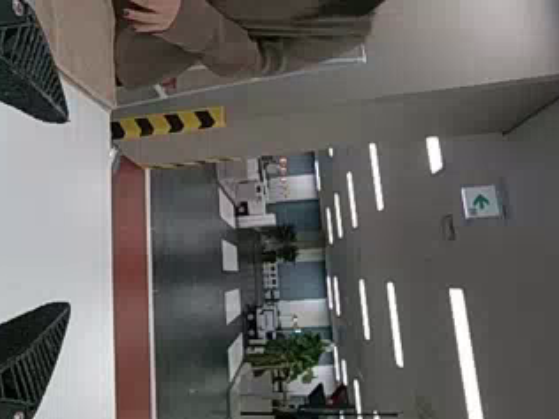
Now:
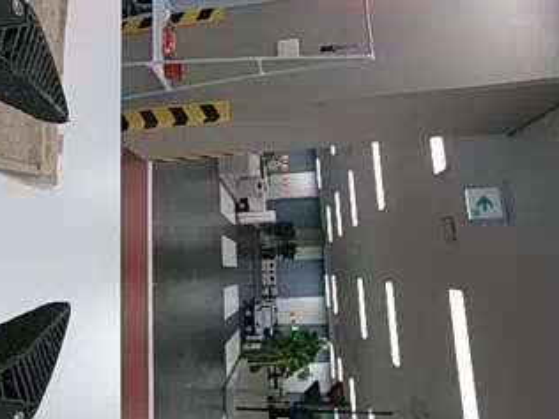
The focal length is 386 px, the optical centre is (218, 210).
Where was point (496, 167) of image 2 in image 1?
[491, 165]
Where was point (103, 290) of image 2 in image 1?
[96, 299]
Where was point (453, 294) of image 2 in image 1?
[454, 293]
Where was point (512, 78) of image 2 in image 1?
[503, 77]
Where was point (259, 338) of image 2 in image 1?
[262, 342]
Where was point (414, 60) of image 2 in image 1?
[406, 62]
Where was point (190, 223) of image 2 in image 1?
[189, 229]
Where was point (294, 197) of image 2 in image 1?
[294, 199]
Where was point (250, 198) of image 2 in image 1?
[249, 202]
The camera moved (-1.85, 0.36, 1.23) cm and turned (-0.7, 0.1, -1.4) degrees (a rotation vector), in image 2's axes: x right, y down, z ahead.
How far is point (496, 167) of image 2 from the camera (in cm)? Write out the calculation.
Same point in image 1: (491, 165)
Lens distortion: small
Without the rotation = (491, 165) rotated by (0.7, -0.1, 1.4) degrees = (491, 167)
Disparity in x = 491 - 496 = -5 px, too small to triangulate
Estimated depth ≈ 290.1 cm
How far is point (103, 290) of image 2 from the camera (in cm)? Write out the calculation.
Same point in image 1: (96, 299)
Lens distortion: small
Without the rotation = (96, 299) rotated by (0.7, -0.1, 1.4) degrees = (94, 291)
Disparity in x = 94 - 103 = -9 px, too small to triangulate
Estimated depth ≈ 57.0 cm
